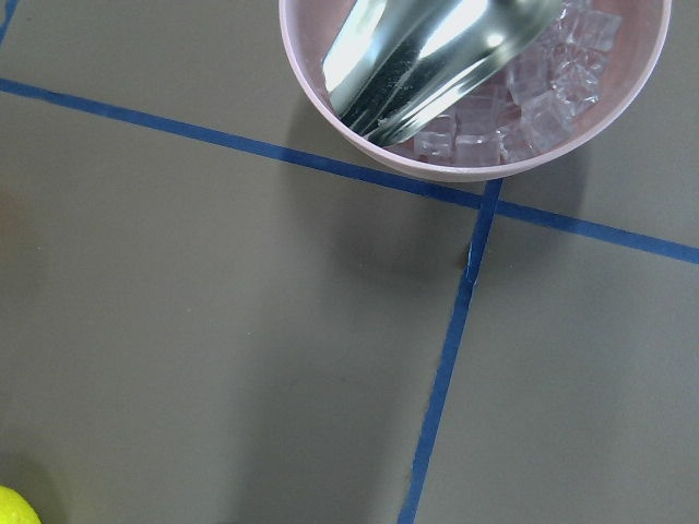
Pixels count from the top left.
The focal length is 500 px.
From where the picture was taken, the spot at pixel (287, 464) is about 334 mm away.
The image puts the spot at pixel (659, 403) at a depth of 316 mm.
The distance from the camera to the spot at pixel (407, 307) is 340 mm.
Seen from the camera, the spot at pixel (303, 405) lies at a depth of 338 mm.
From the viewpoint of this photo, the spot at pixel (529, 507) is 315 mm away.
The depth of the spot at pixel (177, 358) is 351 mm.
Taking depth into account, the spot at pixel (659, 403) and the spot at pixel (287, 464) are 240 mm apart.
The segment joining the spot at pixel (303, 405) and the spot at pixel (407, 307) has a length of 96 mm.
